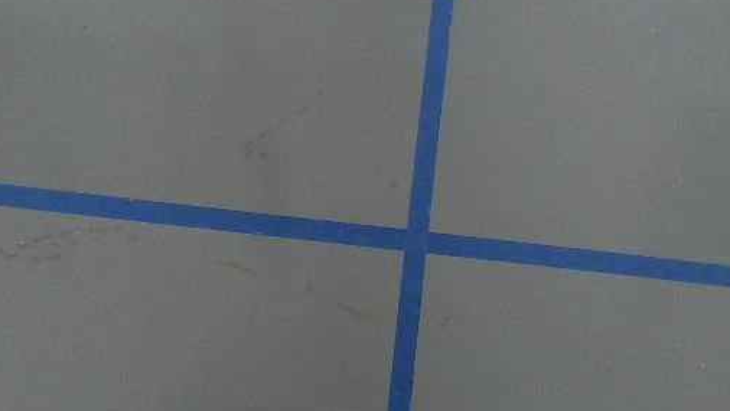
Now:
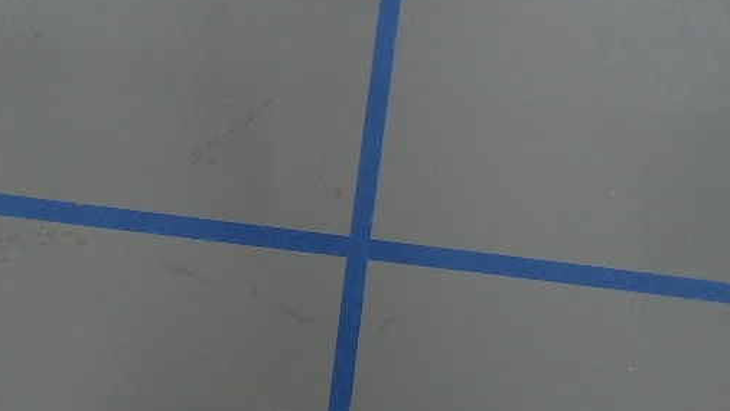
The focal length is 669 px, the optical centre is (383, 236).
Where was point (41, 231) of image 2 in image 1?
[92, 227]
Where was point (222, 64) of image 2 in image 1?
[274, 53]
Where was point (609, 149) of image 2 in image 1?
[676, 134]
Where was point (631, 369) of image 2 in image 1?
[702, 365]
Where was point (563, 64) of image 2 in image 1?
[627, 46]
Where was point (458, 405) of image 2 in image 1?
[521, 403]
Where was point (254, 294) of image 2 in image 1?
[310, 290]
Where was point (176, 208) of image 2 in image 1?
[229, 202]
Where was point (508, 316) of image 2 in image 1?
[573, 310]
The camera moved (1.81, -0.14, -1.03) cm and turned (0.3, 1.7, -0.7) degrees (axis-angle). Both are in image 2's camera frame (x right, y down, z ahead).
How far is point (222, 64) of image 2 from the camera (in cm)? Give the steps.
In image 1: (274, 53)
Lens distortion: small
With the camera's turn undone = (274, 53) rotated by (-0.3, -1.7, 0.7) degrees = (256, 54)
Disparity in x = 256 − 222 = 34 px
Pixels from centre = 256 − 383 = -127 px
Depth = (focal length × move right − pixels from centre × move ahead) ÷ disparity = (669 × 1.81 − (-127) × (-1.03)) ÷ 34 = (1210.89 − 130.81) ÷ 34 = 1080.08 ÷ 34 = 31.8 cm
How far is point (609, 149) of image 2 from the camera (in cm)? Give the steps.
In image 1: (676, 134)
Lens distortion: small
With the camera's turn undone = (676, 134) rotated by (-0.3, -1.7, 0.7) degrees = (654, 142)
Disparity in x = 654 − 609 = 45 px
Pixels from centre = 654 − 383 = 271 px
Depth = (focal length × move right − pixels from centre × move ahead) ÷ disparity = (669 × 1.81 − 271 × (-1.03)) ÷ 45 = (1210.89 − (-279.13)) ÷ 45 = 1490.02 ÷ 45 = 33.1 cm
